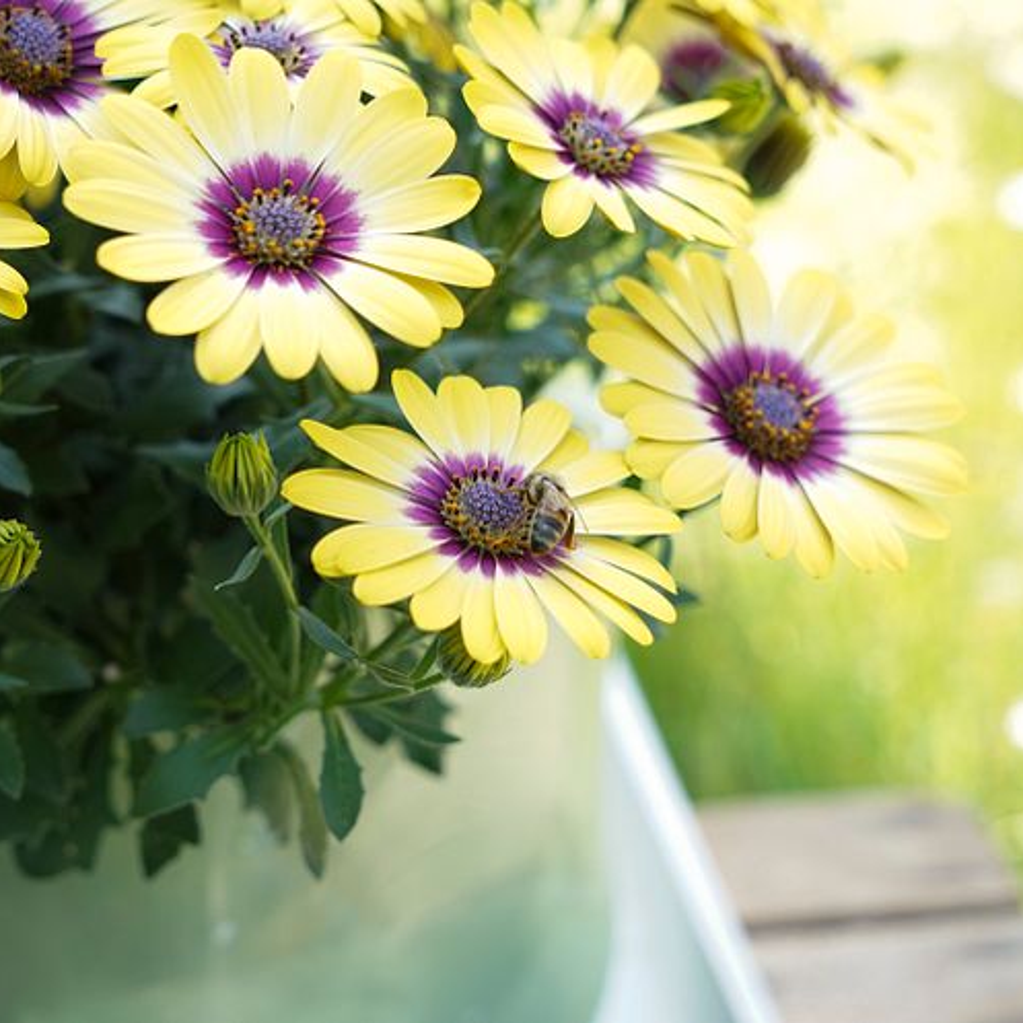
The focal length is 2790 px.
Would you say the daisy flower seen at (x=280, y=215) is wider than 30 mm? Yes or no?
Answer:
yes
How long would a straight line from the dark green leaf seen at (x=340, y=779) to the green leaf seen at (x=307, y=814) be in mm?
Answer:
21 mm
